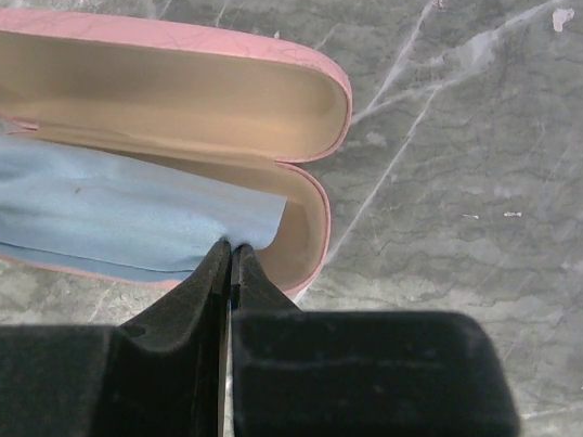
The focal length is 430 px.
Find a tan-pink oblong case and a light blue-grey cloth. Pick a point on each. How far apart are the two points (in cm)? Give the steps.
Tan-pink oblong case: pixel (234, 107), depth ~ 16.5 cm
Light blue-grey cloth: pixel (39, 202), depth ~ 15.5 cm
Difference in the image plane ~ 8.0 cm
Depth difference = 16.5 - 15.5 = 1.0 cm
Straight-line distance = sqrt(difference in the image plane**2 + depth difference**2) = sqrt(8.0**2 + 1.0**2) = 8.1 cm
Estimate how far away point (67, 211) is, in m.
0.15
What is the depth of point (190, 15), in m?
0.19
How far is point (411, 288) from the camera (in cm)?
19.2
